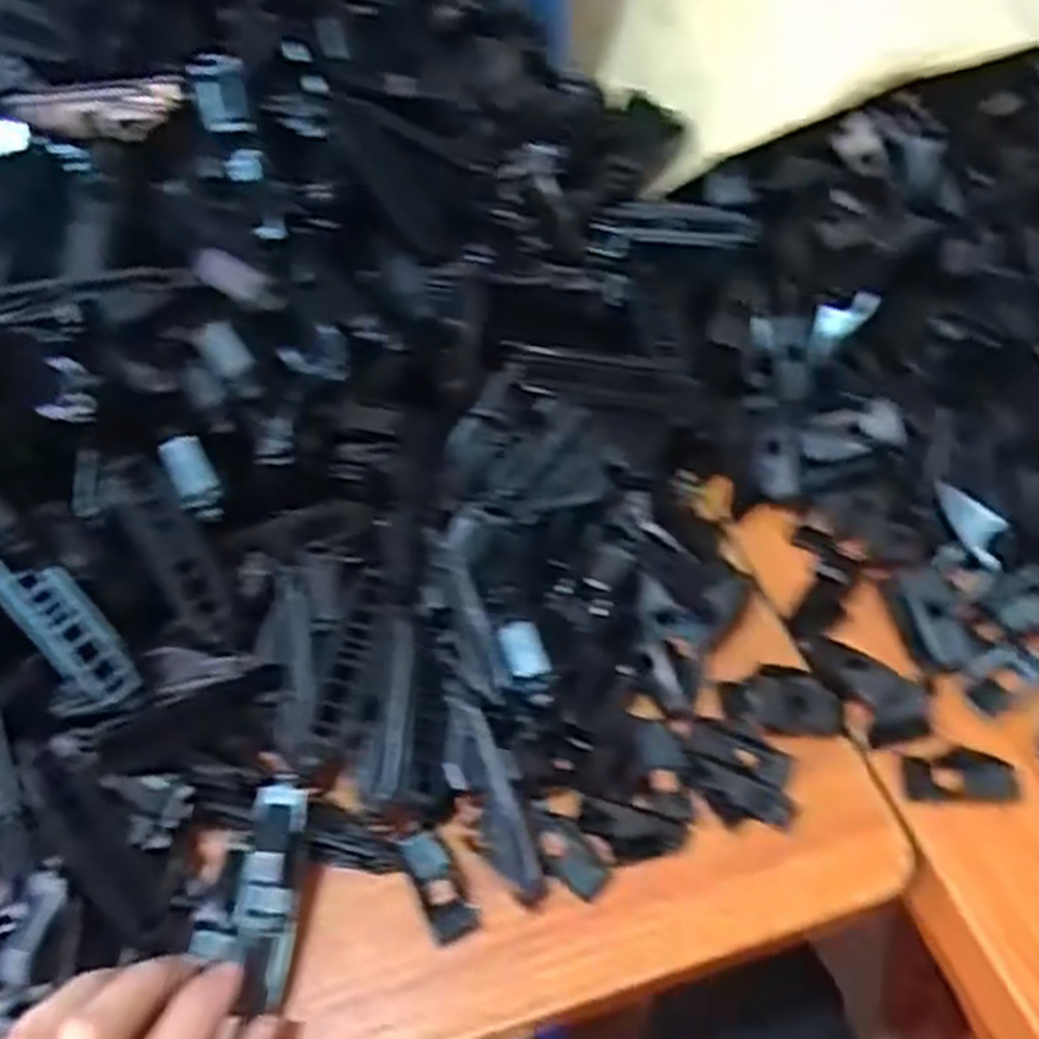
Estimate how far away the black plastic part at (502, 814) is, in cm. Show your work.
Opposite edges: (468, 700), (528, 906)
Real size: about 7.8 cm
Size in the image = sqrt((528 - 468)^2 + (906 - 700)^2) = 215 px
Focal length: about 990 px
Distance from the camera = focal length * real size / size in the image = 990 * 7.8 / 215 = 35.9 cm
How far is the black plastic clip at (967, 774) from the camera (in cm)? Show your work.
Opposite edges: (901, 774), (1016, 774)
Real size: about 4.4 cm
Size in the image = 1016 - 901 = 115 px
Distance from the camera = focal length * real size / size in the image = 990 * 4.4 / 115 = 37.9 cm
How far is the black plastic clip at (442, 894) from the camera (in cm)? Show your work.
Opposite edges: (416, 831), (462, 937)
Real size: about 4.3 cm
Size in the image = sqrt((462 - 416)^2 + (937 - 831)^2) = 116 px
Distance from the camera = focal length * real size / size in the image = 990 * 4.3 / 116 = 36.7 cm
